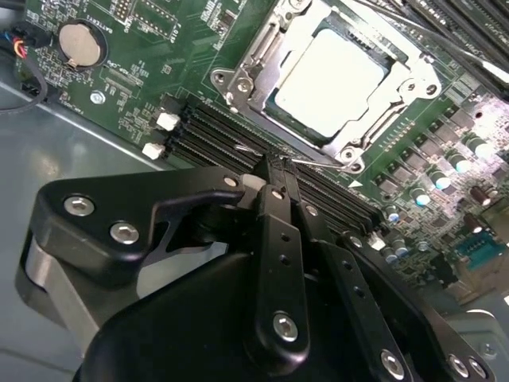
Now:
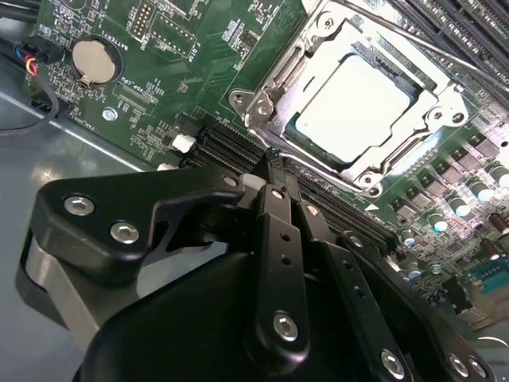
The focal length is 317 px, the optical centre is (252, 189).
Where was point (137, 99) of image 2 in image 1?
[123, 82]
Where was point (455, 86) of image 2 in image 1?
[425, 57]
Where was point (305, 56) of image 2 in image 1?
[279, 32]
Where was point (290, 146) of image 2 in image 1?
[271, 122]
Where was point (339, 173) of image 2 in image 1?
[320, 148]
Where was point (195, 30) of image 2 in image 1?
[175, 11]
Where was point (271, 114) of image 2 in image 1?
[251, 91]
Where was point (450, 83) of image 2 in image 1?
[421, 55]
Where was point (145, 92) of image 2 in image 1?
[131, 75]
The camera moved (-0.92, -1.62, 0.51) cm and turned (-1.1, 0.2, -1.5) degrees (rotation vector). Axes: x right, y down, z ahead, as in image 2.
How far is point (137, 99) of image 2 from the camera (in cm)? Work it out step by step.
Match in image 1: (123, 82)
Lens distortion: small
Without the rotation = (123, 82) rotated by (1.1, -0.2, 1.5) degrees = (124, 72)
Shift in y = 72 - 99 = -27 px
Pixels from centre = 72 - 189 = -117 px
Depth = (focal length · move down - pixels from centre · move ahead) / shift = (317 · (-1.62) - (-117) · 0.51) / (-27) = (-513.54 - (-59.67)) / (-27) = -453.87 / (-27) = 16.8 cm
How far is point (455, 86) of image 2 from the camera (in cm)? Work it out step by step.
Match in image 1: (425, 57)
Lens distortion: small
Without the rotation = (425, 57) rotated by (1.1, -0.2, 1.5) degrees = (428, 55)
Shift in y = 55 - 86 = -31 px
Pixels from centre = 55 - 189 = -134 px
Depth = (focal length · move down - pixels from centre · move ahead) / shift = (317 · (-1.62) - (-134) · 0.51) / (-31) = (-513.54 - (-68.34)) / (-31) = -445.2 / (-31) = 14.4 cm
